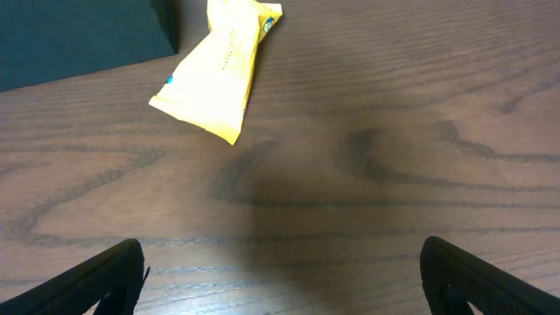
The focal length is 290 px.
To line up on the yellow plastic sweet packet, the camera view shows the gripper should go up.
The TCP must translate sideways to align with the yellow plastic sweet packet, by 2.1 in to the left.
The axial distance from the jaws to the yellow plastic sweet packet is 5.2 in.
